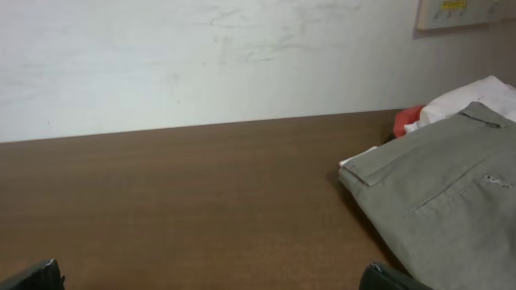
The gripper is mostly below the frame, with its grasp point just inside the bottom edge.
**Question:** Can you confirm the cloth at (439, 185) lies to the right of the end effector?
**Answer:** Yes

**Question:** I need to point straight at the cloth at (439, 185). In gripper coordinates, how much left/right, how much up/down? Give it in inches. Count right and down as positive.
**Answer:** 9.3, 3.6

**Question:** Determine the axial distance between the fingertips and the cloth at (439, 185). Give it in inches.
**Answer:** 8.7

